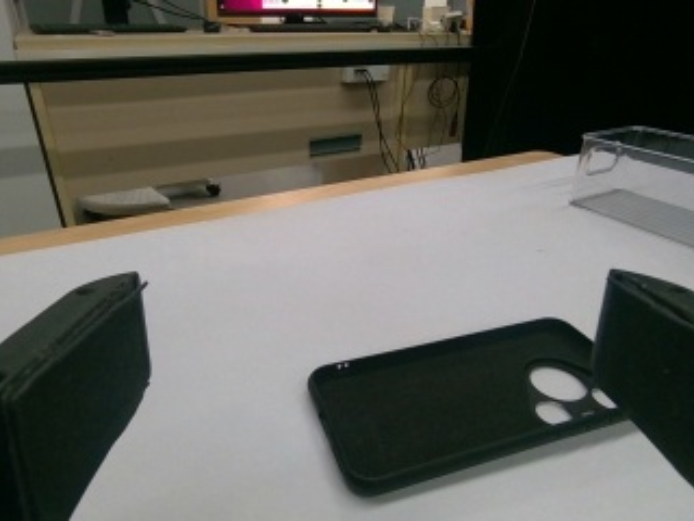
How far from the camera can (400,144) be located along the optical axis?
181.6cm

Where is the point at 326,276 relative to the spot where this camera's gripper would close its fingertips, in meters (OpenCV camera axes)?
(-0.019, 0.005, 0.247)

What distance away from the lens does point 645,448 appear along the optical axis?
226mm

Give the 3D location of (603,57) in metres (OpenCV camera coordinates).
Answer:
(0.648, -0.513, 1.222)

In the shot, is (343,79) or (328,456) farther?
(343,79)

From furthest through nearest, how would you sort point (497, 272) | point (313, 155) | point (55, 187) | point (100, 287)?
point (313, 155) > point (55, 187) > point (497, 272) > point (100, 287)

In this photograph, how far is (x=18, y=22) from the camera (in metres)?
1.241

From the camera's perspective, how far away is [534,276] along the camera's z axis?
1.218ft

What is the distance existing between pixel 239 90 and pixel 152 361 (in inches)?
51.79

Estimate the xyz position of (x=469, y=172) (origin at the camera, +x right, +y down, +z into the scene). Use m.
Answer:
(0.159, -0.115, 0.624)

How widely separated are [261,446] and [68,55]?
4.219ft

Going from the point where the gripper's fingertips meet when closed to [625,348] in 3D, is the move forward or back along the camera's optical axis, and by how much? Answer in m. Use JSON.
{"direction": "back", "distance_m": 0.028}

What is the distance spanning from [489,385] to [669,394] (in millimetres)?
189

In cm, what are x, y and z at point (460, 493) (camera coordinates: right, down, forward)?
(4.7, 9.8, 20.0)

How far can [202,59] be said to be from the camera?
105.2 centimetres

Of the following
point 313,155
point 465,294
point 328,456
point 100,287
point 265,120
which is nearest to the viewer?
point 100,287

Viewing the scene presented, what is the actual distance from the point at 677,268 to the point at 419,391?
0.274 meters

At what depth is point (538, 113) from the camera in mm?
1432

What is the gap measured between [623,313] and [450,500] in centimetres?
14.3

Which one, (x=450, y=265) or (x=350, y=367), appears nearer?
(x=350, y=367)

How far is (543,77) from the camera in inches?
55.01

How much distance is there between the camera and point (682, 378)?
74 millimetres

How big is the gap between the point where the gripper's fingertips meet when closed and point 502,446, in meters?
0.146

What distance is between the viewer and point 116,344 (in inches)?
3.05

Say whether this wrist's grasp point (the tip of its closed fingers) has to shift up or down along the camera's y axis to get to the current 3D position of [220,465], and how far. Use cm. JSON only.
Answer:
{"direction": "down", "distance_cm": 8.4}

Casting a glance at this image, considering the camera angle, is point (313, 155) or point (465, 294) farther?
point (313, 155)

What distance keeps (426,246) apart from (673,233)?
0.226m
